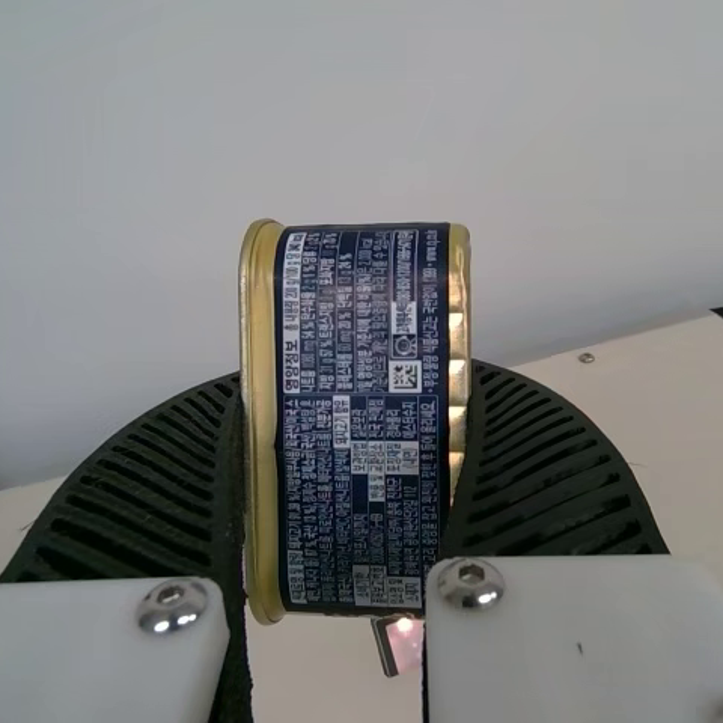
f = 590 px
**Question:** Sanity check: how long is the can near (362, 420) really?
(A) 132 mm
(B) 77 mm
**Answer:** B

